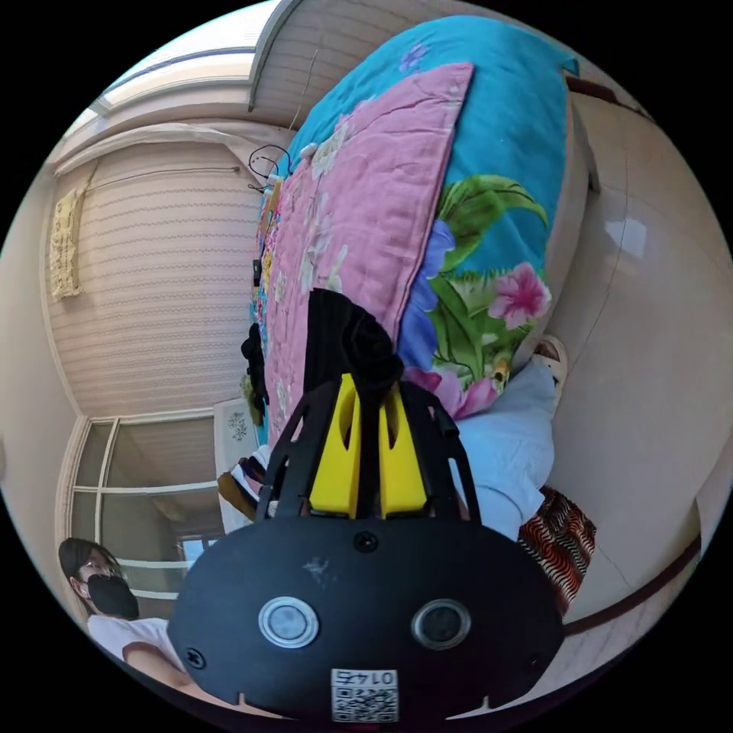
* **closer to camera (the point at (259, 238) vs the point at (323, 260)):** The point at (323, 260).
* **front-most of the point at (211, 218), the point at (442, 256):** The point at (442, 256).
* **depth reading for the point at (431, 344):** 17.9cm.
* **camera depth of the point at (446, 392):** 19.4cm.
